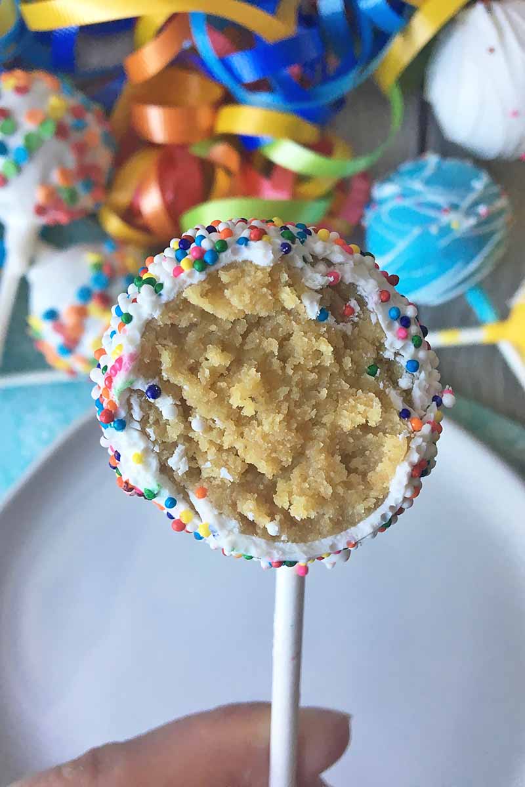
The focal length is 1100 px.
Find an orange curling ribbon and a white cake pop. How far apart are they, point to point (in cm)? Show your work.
Orange curling ribbon: pixel (158, 50), depth ≈ 28.7 cm
White cake pop: pixel (76, 299), depth ≈ 28.0 cm
Offset in the image plane ≈ 6.8 cm
Depth offset = 28.7 - 28.0 = 0.7 cm
Straight-line distance = √(offset in the image plane² + depth offset²) = √(6.8² + 0.7²) = 6.8 cm
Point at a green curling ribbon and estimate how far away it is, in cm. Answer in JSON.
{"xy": [256, 210], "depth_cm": 28.6}
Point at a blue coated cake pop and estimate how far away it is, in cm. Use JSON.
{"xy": [437, 225], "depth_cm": 27.5}
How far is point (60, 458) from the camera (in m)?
0.29
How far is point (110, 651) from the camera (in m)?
0.28
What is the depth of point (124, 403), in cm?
20.0
